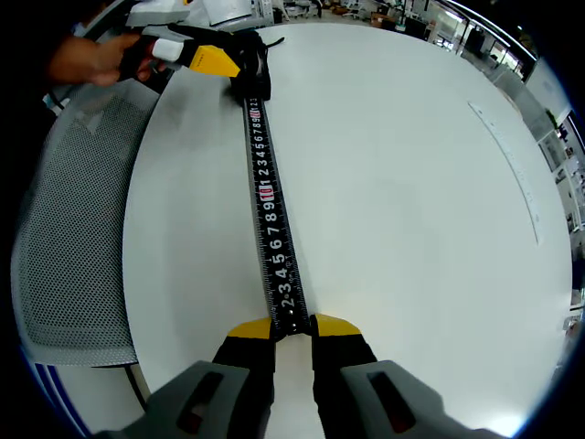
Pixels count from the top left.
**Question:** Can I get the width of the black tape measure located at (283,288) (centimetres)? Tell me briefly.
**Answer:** The true width of the black tape measure located at (283,288) is 2.3 cm.

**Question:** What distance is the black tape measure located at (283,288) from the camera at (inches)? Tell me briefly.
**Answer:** Measured from the camera, the black tape measure located at (283,288) is 4.6 in away.

